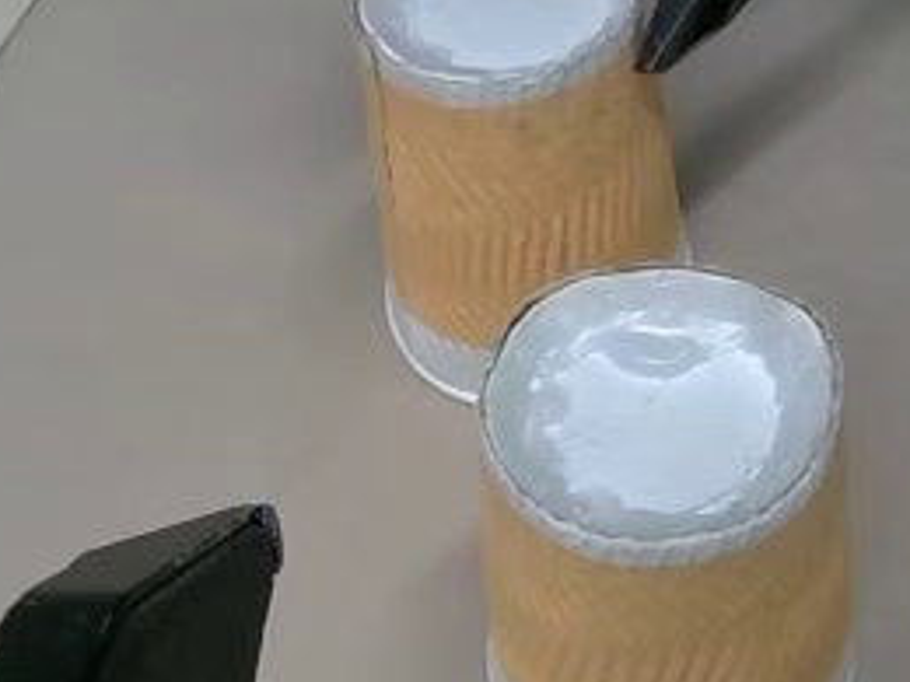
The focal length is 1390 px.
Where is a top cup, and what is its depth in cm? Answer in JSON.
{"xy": [523, 148], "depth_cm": 26.5}
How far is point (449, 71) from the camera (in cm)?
25.1
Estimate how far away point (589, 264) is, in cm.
29.1
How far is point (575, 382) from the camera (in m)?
0.203
